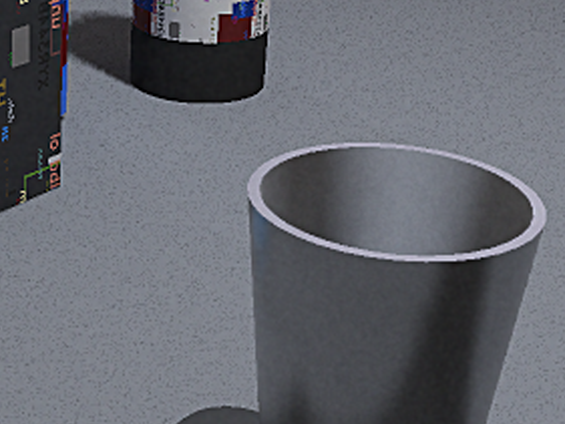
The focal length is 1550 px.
In this image, which is closer: the point at (13, 240) or the cup at (379, 346)?
cup at (379, 346)
From where the camera stands, is the point at (83, 113) or the point at (413, 266) closer?
point at (413, 266)
What's the depth to the point at (27, 372) in cm? Leave out the unit.
65.4
Which is nearer to us in this shot, the point at (553, 286) or the point at (461, 167)?
point at (461, 167)
Looking at this photo, what's the depth of the point at (377, 310) in cm? Leave out the unit.
36.2
Please estimate how far the cup at (379, 346) lies from the point at (461, 167). Answer in cm. Leave out the unit.
6.8
